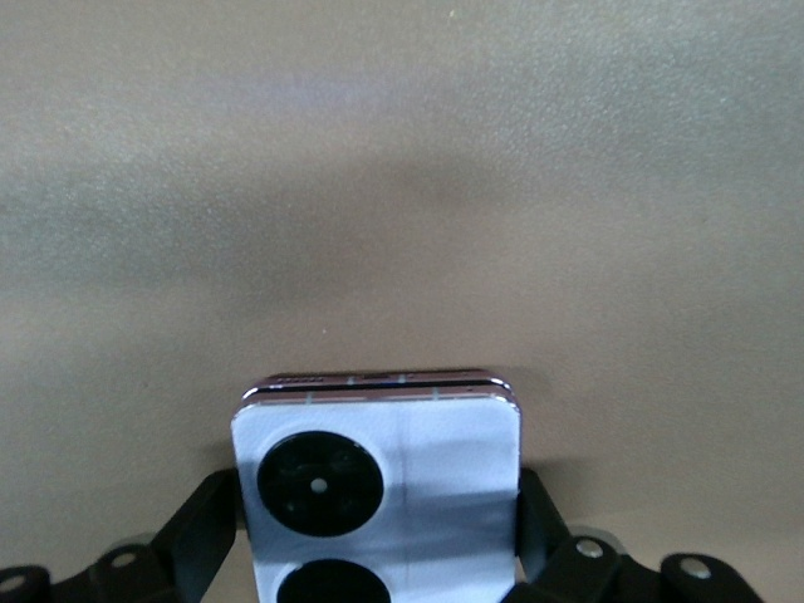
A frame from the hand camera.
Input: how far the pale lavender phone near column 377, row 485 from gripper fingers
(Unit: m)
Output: 0.041 metres
